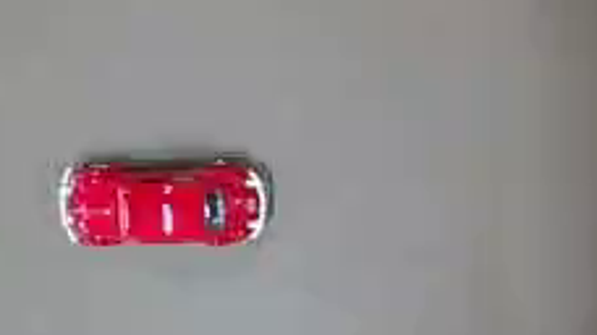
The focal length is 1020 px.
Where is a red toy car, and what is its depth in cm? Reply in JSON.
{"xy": [113, 205], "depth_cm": 56.5}
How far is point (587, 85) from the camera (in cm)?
57.1
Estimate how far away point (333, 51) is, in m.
0.570
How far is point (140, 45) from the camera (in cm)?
57.2
